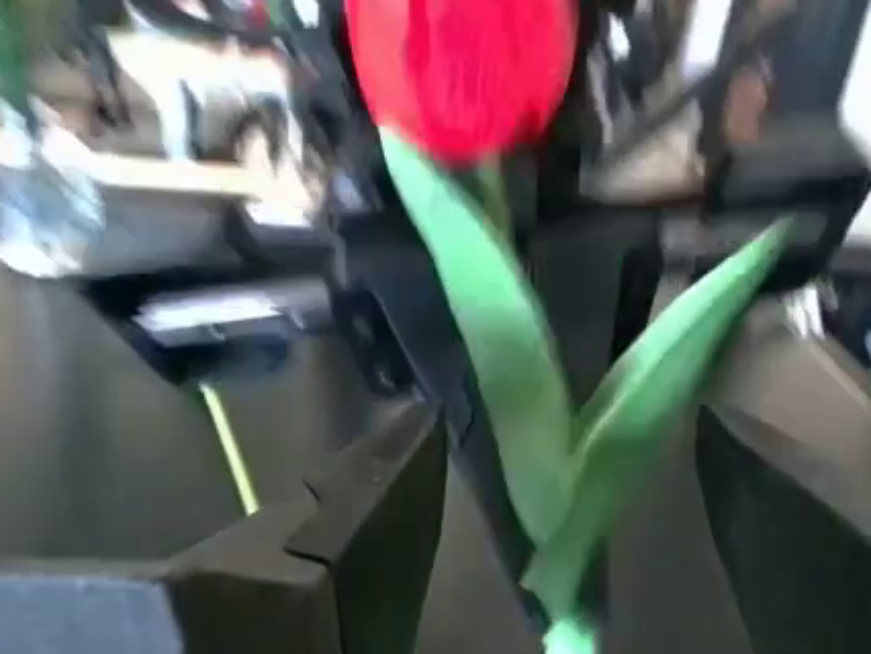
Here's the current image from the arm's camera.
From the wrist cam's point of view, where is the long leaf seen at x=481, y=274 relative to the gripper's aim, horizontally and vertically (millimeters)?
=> Left 17 mm and up 22 mm
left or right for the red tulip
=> Left
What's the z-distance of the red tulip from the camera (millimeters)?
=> 111 mm
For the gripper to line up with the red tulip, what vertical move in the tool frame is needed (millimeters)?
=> Up 65 mm
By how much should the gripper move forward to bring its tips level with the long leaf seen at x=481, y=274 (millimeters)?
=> 20 mm
